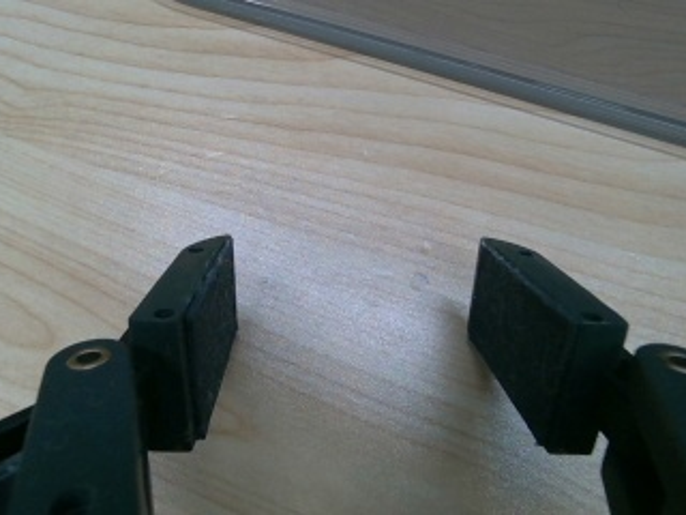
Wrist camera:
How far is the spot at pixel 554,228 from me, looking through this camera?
Approximately 12.3 cm.

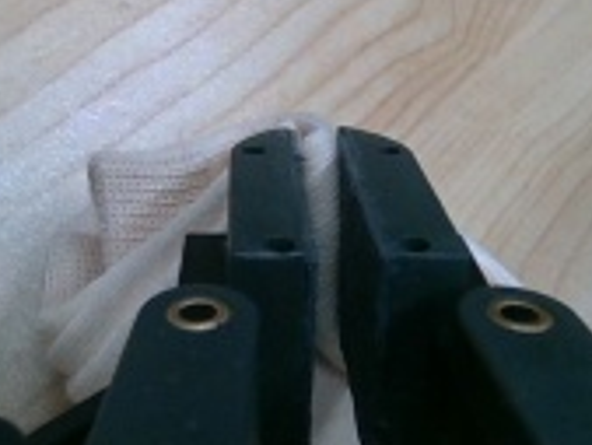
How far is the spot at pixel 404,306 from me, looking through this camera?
Approximately 7.7 cm.

